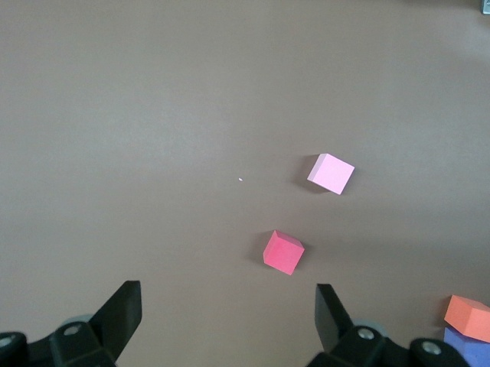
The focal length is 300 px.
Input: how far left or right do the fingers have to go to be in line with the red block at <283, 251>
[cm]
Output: right: 8.1 cm
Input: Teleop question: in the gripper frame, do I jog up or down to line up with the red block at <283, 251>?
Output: down
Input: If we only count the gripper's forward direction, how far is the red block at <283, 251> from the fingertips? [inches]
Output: 16.2 in
